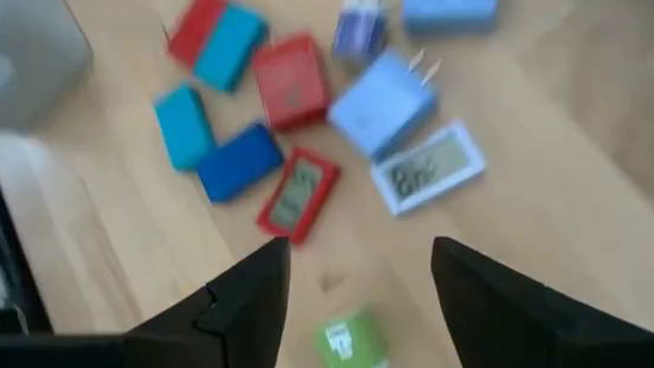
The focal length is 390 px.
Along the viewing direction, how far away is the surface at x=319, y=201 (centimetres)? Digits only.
25.6
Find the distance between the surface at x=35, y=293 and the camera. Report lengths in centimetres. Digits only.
34.1
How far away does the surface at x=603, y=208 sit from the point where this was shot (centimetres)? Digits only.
21.4
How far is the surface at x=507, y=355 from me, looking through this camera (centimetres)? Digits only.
7.0
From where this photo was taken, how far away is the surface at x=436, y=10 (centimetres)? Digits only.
23.7
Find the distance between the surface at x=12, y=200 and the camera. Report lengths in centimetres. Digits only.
36.9
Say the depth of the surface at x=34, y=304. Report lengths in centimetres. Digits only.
33.4
